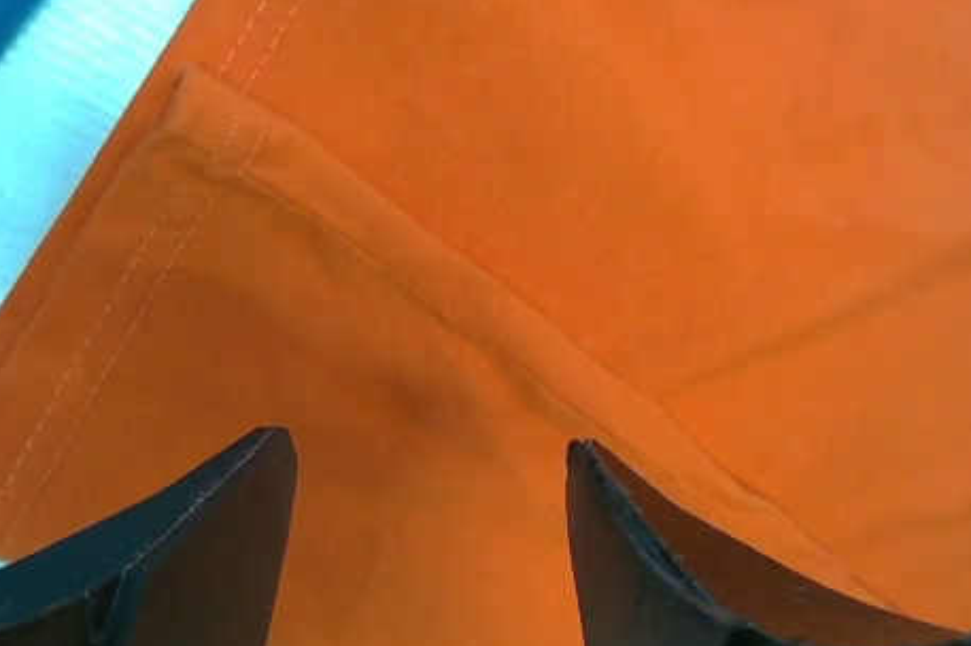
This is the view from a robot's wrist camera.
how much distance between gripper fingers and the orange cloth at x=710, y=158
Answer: 123 millimetres.
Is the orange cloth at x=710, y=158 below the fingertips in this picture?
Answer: No.
